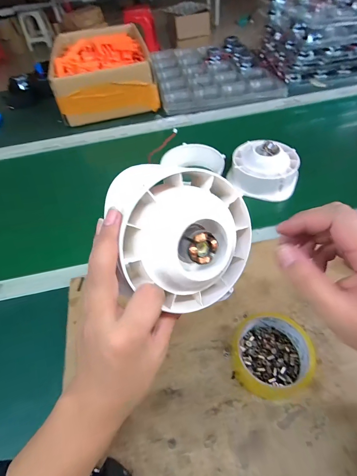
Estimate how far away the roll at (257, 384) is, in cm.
33.2
